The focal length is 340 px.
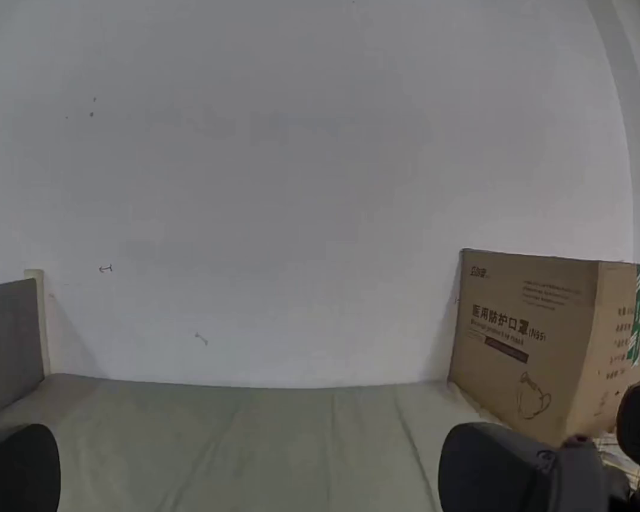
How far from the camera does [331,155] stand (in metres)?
1.091

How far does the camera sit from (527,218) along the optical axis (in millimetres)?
1263

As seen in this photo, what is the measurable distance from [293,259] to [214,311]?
30.5 cm

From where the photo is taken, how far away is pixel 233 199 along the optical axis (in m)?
1.035

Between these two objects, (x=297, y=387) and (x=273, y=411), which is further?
(x=297, y=387)

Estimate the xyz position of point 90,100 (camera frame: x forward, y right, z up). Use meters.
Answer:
(0.914, -0.778, 0.565)

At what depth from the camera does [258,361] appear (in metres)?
1.075

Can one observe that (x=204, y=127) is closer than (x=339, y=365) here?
Yes

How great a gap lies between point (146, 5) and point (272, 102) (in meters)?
0.662

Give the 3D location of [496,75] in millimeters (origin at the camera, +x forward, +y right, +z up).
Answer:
(1211, 786, 748)

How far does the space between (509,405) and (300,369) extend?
69.3 cm

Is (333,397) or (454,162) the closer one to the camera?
(333,397)

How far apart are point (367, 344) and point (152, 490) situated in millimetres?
821

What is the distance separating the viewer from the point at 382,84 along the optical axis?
1117mm

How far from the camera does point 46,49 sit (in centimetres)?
85.4

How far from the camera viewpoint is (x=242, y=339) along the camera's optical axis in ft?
3.480

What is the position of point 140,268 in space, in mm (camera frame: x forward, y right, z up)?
(984, -576, -39)

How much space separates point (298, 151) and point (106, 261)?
736 millimetres

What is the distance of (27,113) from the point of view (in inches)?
33.76

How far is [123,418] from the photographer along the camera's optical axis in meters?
0.730

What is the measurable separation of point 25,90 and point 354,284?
1449 mm
